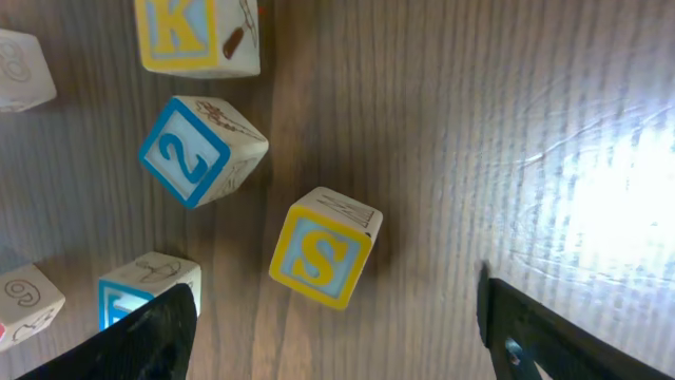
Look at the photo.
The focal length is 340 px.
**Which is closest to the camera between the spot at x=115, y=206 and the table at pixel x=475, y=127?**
the table at pixel x=475, y=127

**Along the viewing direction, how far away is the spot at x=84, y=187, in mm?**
around 176 millimetres

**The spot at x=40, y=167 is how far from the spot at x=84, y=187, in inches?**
around 1.2 inches

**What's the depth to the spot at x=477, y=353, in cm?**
around 14.2 centimetres

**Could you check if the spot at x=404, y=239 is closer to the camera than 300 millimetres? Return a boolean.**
true

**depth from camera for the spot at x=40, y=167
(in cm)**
around 18.1 centimetres

